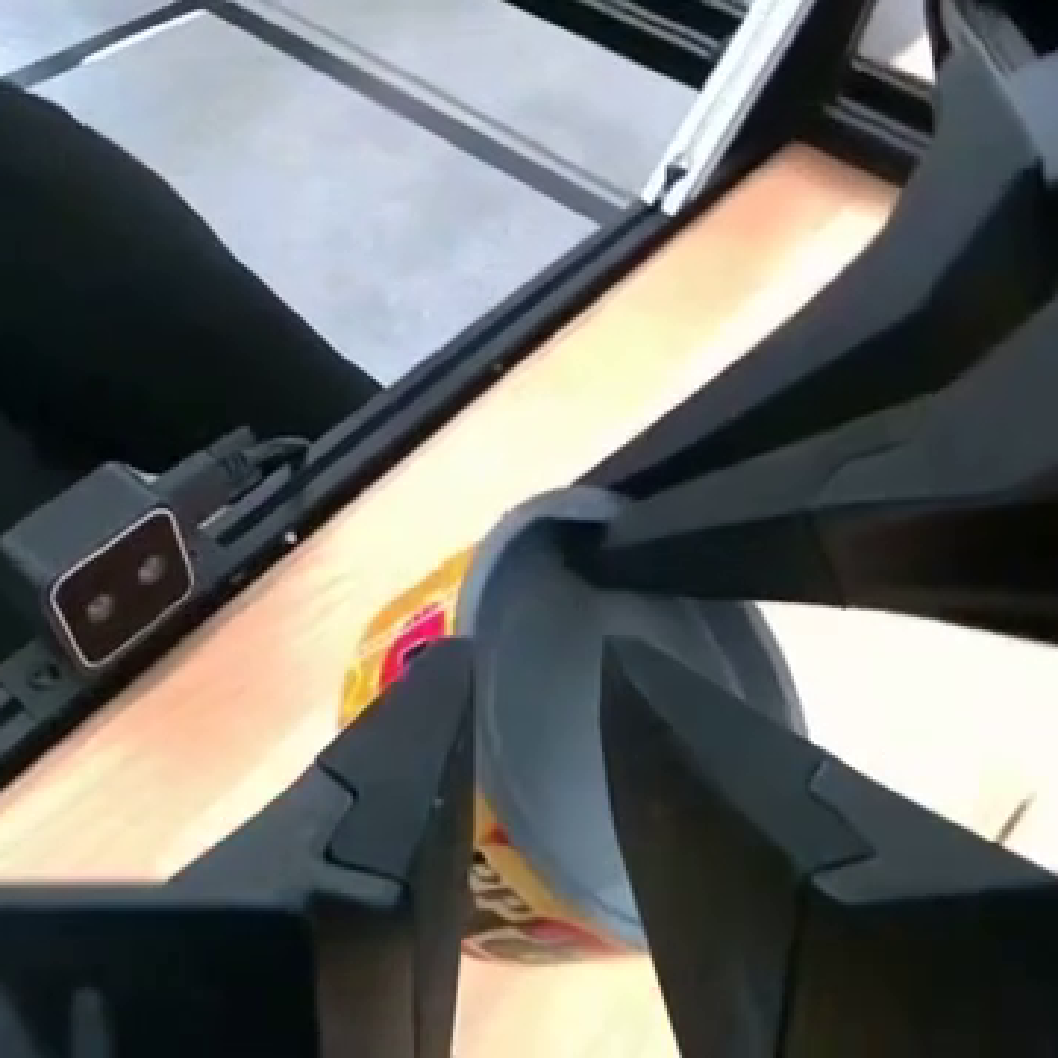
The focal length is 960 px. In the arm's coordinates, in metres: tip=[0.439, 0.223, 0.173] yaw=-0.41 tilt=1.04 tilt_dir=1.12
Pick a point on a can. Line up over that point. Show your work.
Can: at (504, 598)
Going straight down, the gripper lands at: (530, 762)
Offset right in the picture ~ -0.003 m
Offset up in the picture ~ 0.020 m
Picture right, in the arm's axes = (cos(yaw), sin(yaw)) = (cos(-0.41), sin(-0.41)) = (0.917, -0.399)
Picture up, in the arm's axes = (-sin(yaw), cos(yaw)) = (0.399, 0.917)
Move = offset right * picture right + offset up * picture up = -0.003 * (0.917, -0.399) + 0.020 * (0.399, 0.917) = (0.005, 0.020) m
New position = tip + move = (0.439, 0.223) + (0.005, 0.020) = (0.444, 0.243) m
Distance to move = sqrt(0.005**2 + 0.020**2) = 0.021 m
Lined up before moving (within 0.02 m)? 0.021 >= 0.02, so no
